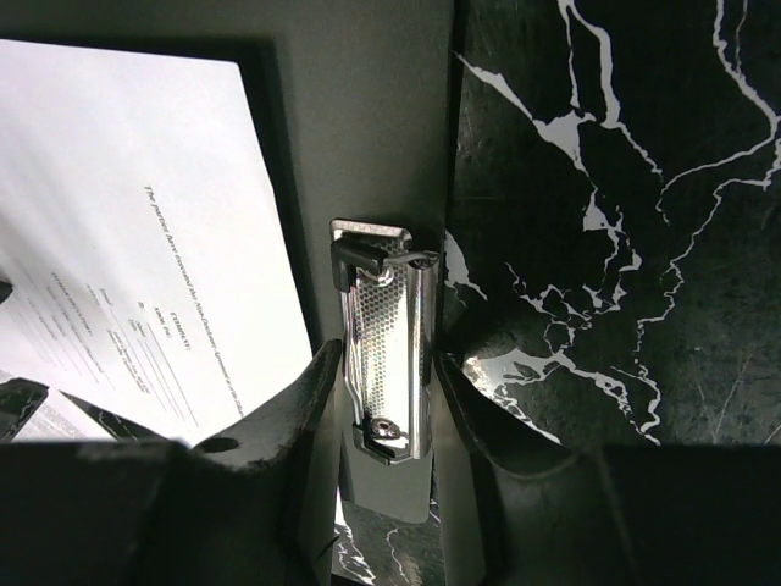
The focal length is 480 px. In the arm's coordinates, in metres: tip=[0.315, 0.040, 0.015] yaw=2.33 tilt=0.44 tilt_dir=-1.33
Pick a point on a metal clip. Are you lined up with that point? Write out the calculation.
Metal clip: pixel (383, 280)
Going straight down, the gripper lands at: (389, 360)
Gap right in the image ≈ 0.000 m
Gap up in the image ≈ 0.032 m
Image right, in the arm's axes = (cos(yaw), sin(yaw)) = (cos(2.33), sin(2.33)) = (-0.688, 0.725)
Image up, in the arm's axes = (-sin(yaw), cos(yaw)) = (-0.725, -0.688)
Move = gap right · image right + gap up · image up = 0.000 · (-0.688, 0.725) + 0.032 · (-0.725, -0.688) = (-0.023, -0.022) m
New position = tip + move = (0.315, 0.040) + (-0.023, -0.022) = (0.292, 0.018) m
Length of the move = √((-0.023)² + (-0.022)²) = 0.032 m
Lined up (within 0.02 m)? 0.032 ≥ 0.02, so no
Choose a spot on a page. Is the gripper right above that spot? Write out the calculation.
Page: pixel (153, 308)
Going straight down, the gripper lands at: (389, 360)
Gap right in the image ≈ -0.109 m
Gap up in the image ≈ -0.014 m (measured in the arm's xy plane; from this camera angle, the point appears above the landing spot)
Image right, in the arm's axes = (cos(yaw), sin(yaw)) = (cos(2.33), sin(2.33)) = (-0.688, 0.725)
Image up, in the arm's axes = (-sin(yaw), cos(yaw)) = (-0.725, -0.688)
Move = gap right · image right + gap up · image up = -0.109 · (-0.688, 0.725) + (-0.014) · (-0.725, -0.688) = (0.085, -0.069) m
New position = tip + move = (0.315, 0.040) + (0.085, -0.069) = (0.400, -0.029) m
Length of the move = √(0.085² + (-0.069)²) = 0.109 m
Lined up (within 0.02 m)? 0.109 ≥ 0.02, so no
